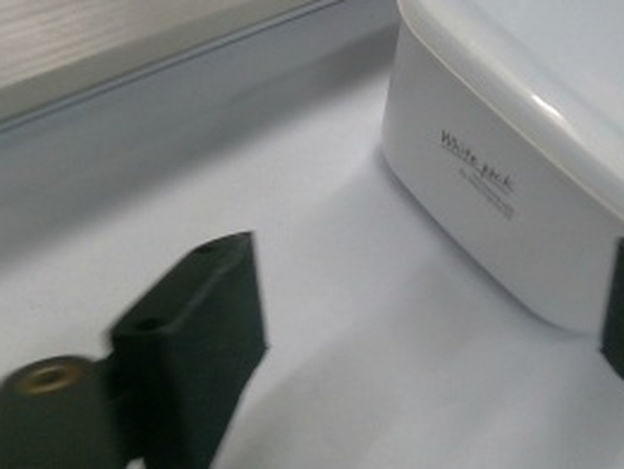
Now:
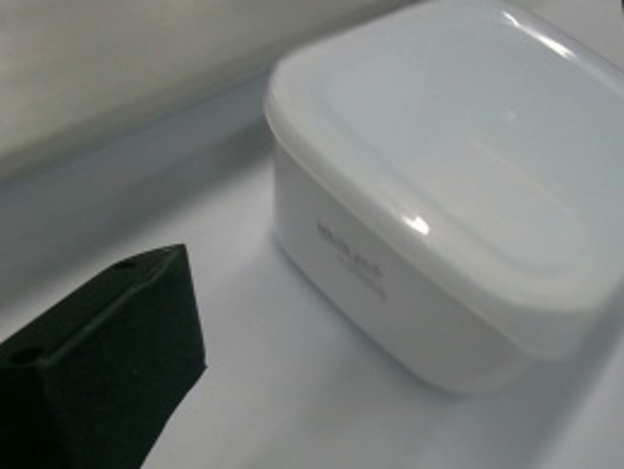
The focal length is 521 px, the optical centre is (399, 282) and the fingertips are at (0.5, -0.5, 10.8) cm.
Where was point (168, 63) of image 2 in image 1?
out of view
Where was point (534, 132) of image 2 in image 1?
out of view
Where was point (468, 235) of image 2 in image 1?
out of view
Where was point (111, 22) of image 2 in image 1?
out of view
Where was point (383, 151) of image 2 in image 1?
[527, 45]
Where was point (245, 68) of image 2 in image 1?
out of view
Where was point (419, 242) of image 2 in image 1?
[569, 142]
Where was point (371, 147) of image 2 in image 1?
[516, 38]
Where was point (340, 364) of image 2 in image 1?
[444, 294]
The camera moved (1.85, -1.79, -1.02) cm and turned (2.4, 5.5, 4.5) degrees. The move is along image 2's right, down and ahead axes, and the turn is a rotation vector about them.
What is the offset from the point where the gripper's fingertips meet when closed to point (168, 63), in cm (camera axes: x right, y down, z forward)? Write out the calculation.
In image 1: out of view, so can't triangulate
Estimated depth: about 21.1 cm
Right of the camera: about -9.5 cm
Down from the camera: about -9.0 cm
From the fingertips = (right, down, depth) - fingertips = (-9.5, -9.0, 21.1) - (0.5, -0.5, 10.8) = (-10.0, -8.5, 10.3) cm
Would the fingertips close on that exact spot? no
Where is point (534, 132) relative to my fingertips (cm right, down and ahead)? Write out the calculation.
In image 1: out of view, so can't triangulate
Estimated depth: about 15.9 cm
Right of the camera = (x - centre x) * depth / focal length = (534 - 399) * 15.9 / 521 = 4.1 cm
Down from the camera = (y - centre y) * depth / focal length = (132 - 282) * 15.9 / 521 = -4.6 cm
From the fingertips = (right, down, depth) - fingertips = (4.1, -4.6, 15.9) - (0.5, -0.5, 10.8) = (3.6, -4.1, 5.1) cm
Would the fingertips close on that exact spot? no
